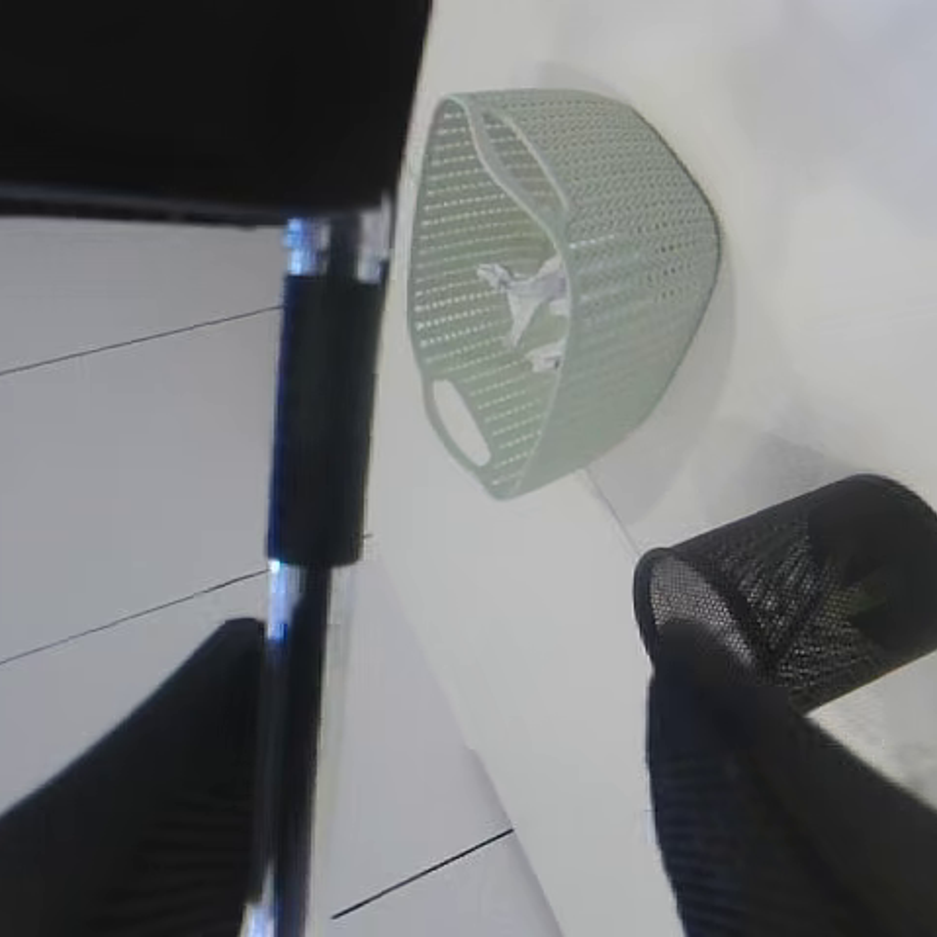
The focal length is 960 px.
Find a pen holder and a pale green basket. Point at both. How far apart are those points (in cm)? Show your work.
Pen holder: at (816, 587), depth ≈ 36.1 cm
Pale green basket: at (601, 216), depth ≈ 41.4 cm
Gap across the image ≈ 16.7 cm
Depth gap = 41.4 − 36.1 = 5.3 cm
Total distance = √(gap across the image² + depth gap²) = √(16.7² + 5.3²) = 17.5 cm
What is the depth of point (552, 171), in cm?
42.2
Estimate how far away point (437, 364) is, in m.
0.610
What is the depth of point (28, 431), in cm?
124.0
